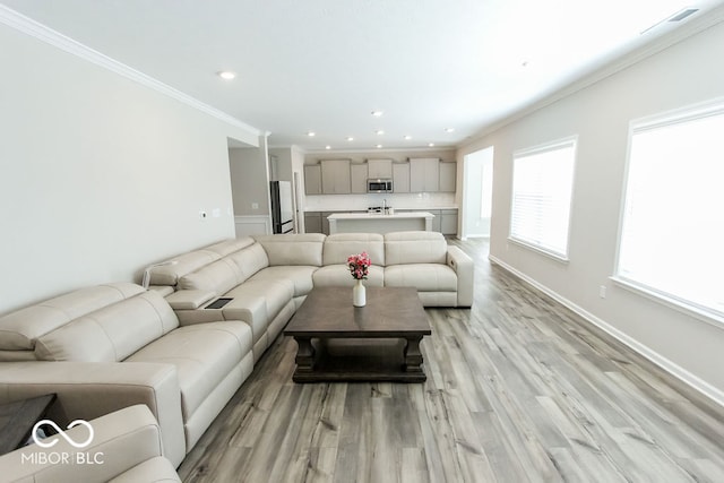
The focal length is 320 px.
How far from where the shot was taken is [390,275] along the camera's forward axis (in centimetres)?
392

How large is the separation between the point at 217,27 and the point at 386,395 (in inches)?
110

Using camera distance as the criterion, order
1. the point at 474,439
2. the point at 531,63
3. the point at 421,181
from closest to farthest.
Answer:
the point at 474,439 < the point at 531,63 < the point at 421,181

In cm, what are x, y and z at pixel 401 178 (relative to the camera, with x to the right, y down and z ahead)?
(110, -179, 906)

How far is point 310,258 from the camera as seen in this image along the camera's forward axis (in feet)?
14.4

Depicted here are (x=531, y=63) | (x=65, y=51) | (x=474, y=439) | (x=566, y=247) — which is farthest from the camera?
(x=566, y=247)

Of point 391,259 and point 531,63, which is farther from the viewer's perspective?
point 391,259

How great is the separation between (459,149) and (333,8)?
24.1 ft

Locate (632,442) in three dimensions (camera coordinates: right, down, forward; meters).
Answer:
(1.56, 1.16, 1.84)

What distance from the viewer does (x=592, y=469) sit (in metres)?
1.67

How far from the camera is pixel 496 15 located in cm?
202

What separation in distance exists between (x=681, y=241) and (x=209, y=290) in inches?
152

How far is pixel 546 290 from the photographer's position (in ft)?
13.9

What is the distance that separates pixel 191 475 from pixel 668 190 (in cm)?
377

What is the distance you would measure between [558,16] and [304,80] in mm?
2188

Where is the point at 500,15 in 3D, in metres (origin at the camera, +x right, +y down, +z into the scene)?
(0.88, -1.43, 2.03)

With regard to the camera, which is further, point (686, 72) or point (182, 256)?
point (182, 256)

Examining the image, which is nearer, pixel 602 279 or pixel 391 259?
pixel 602 279

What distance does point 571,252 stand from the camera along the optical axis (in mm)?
3689

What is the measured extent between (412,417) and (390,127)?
497 cm

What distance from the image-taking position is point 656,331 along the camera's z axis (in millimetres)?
2600

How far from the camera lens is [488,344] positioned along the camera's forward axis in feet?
9.89

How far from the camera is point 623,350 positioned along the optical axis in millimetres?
2828
